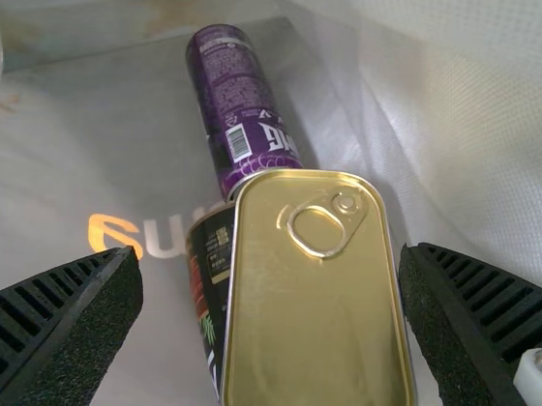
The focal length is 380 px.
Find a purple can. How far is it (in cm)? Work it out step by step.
Location: (242, 105)
Edges: (204, 119), (271, 90)
Size in pixels = sqrt((271 - 204)^2 + (119 - 90)^2) = 73 px
Actual size: about 5.4 cm
Depth = focal length * actual size / size in pixels = 380 * 5.4 / 73 = 28.1 cm
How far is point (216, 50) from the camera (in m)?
0.293
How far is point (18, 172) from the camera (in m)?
0.292
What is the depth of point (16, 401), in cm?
6.0
